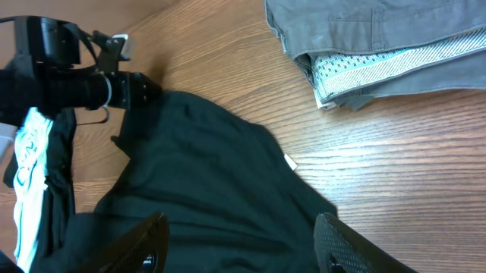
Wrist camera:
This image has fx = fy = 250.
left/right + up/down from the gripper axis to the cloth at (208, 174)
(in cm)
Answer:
Left: 5.9 centimetres and down: 17.2 centimetres.
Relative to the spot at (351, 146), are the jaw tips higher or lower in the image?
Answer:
Lower.
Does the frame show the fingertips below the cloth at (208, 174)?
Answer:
Yes.
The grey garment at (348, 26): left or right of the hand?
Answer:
Right.
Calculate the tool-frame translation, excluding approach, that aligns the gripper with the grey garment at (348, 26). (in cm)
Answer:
Right: 11.2 centimetres and up: 6.8 centimetres.
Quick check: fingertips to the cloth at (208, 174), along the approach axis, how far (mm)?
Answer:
Approximately 294 millimetres.
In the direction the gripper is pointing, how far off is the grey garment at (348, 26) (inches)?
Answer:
Approximately 8.3 inches.
